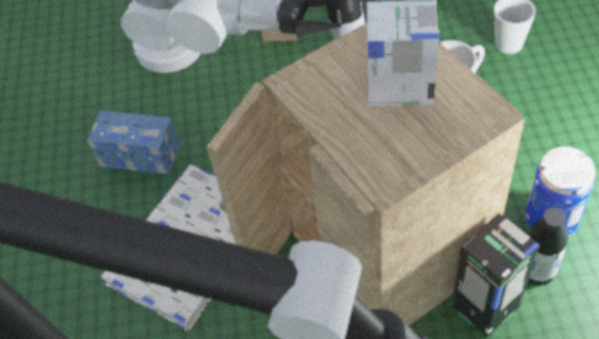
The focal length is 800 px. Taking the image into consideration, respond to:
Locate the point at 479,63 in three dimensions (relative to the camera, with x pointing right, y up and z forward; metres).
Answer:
(0.326, 0.192, 1.430)

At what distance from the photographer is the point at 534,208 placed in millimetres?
1219

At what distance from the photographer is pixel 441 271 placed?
1120 millimetres

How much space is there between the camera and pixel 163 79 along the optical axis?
59.59 inches

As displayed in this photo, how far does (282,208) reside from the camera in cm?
122.3

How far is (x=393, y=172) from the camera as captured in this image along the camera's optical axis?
910mm

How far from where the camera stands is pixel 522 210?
50.72 inches

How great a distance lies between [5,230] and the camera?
22.03 inches

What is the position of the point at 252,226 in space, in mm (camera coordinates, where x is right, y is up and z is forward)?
(-66, -80, 1139)

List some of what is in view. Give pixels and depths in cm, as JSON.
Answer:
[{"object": "jar", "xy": [561, 186], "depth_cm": 113.9}, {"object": "box", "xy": [134, 141], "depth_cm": 133.5}, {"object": "cup", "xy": [508, 32], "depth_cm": 142.7}]

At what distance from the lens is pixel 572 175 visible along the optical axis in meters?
1.15

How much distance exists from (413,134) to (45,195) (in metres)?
0.48
